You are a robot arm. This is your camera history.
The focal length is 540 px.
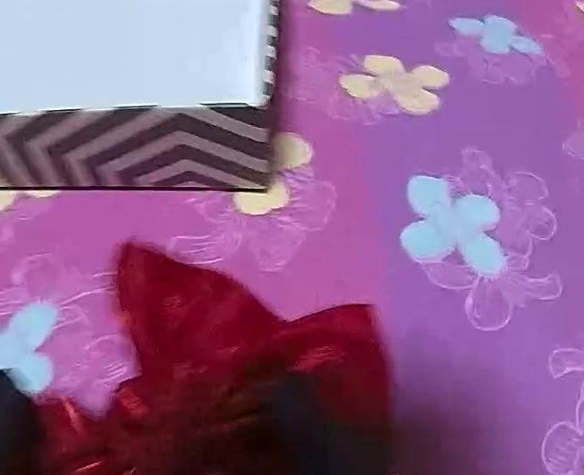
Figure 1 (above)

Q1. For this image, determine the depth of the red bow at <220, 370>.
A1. 126 millimetres

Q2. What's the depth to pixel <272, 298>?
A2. 156 millimetres

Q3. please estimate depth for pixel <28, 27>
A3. 238 millimetres

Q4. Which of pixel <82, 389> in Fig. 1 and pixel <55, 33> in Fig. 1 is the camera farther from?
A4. pixel <55, 33> in Fig. 1

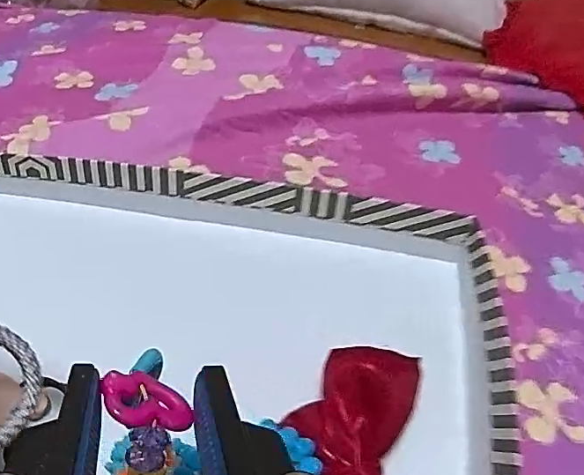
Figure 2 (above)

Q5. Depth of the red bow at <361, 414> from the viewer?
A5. 223 millimetres

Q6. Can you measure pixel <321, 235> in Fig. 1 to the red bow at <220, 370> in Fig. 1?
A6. 60 millimetres

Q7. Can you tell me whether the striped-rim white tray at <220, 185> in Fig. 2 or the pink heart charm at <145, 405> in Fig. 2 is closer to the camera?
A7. the pink heart charm

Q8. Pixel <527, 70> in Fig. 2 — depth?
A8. 624 millimetres

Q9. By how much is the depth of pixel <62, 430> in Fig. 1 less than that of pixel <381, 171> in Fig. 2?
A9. 297 millimetres

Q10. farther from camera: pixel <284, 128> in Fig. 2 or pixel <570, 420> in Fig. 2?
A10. pixel <284, 128> in Fig. 2

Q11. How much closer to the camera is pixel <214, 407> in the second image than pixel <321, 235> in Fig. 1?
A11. 69 millimetres

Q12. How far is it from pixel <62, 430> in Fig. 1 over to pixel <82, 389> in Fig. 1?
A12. 21 millimetres

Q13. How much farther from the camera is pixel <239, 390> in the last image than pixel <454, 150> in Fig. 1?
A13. 61 millimetres

